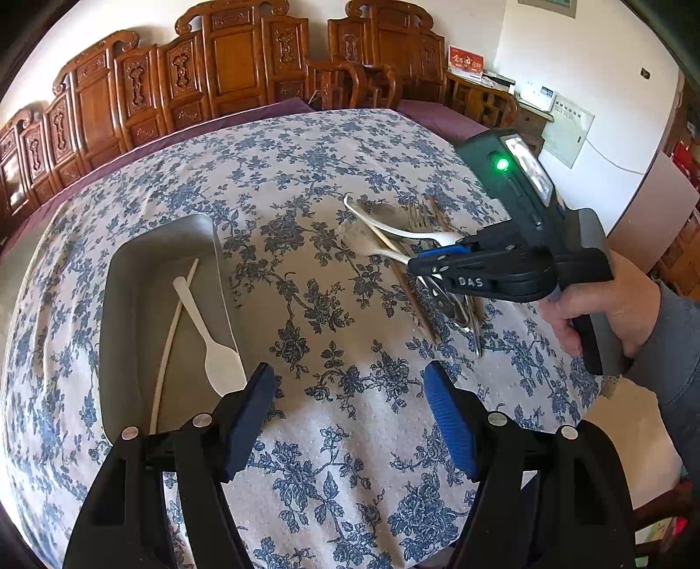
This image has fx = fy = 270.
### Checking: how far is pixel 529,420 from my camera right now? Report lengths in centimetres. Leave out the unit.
18.6

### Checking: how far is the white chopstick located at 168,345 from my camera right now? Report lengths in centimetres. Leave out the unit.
20.5

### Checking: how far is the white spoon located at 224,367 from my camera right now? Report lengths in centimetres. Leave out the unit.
19.5

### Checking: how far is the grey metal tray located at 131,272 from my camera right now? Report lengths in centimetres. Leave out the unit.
21.8

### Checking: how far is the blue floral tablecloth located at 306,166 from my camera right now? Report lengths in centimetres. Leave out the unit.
39.4

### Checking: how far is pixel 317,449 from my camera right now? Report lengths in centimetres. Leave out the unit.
17.3

